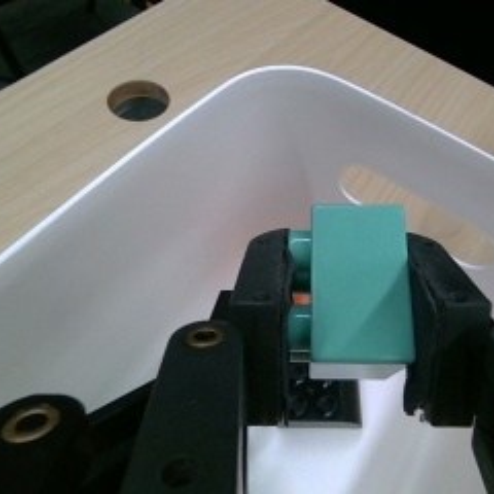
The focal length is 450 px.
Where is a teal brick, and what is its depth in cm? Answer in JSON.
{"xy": [359, 289], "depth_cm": 9.4}
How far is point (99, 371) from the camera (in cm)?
20.4
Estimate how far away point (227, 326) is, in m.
0.073
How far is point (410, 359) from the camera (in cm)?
8.6
